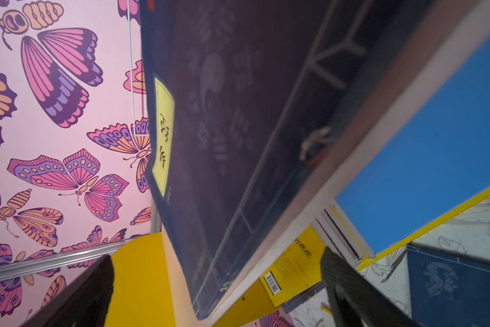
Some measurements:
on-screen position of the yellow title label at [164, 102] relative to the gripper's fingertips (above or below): above
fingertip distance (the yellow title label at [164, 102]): 9.4 cm
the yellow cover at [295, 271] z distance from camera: 36.4 cm
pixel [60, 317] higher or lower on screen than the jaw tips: lower
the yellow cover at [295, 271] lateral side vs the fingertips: right
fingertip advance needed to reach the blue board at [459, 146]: 13.9 cm
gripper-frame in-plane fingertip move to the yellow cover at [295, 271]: 13.1 cm right; 25.3 cm down
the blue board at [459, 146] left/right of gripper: right
